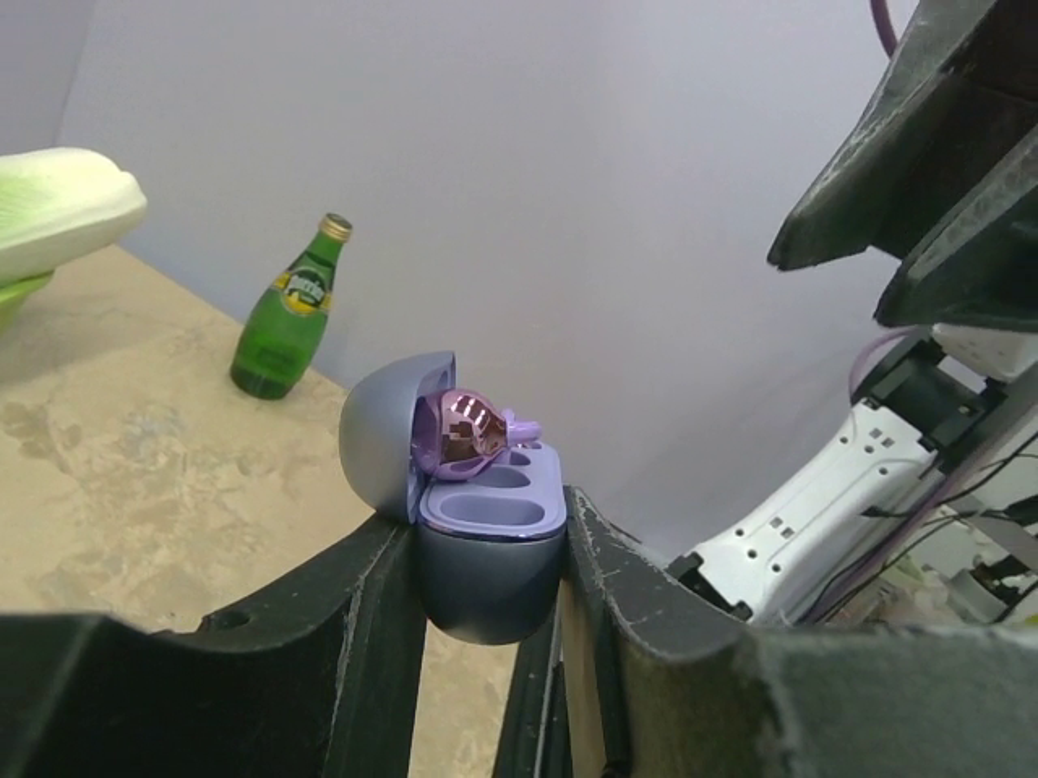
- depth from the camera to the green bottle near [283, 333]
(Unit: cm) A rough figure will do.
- 58 centimetres
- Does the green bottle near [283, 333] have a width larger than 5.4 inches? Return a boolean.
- False
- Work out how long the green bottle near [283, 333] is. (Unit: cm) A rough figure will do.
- 19 centimetres
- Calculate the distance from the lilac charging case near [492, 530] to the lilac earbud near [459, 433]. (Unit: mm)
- 22 millimetres
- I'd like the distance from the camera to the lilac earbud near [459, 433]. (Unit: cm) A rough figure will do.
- 12 centimetres
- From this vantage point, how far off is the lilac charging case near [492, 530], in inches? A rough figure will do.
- 4 inches
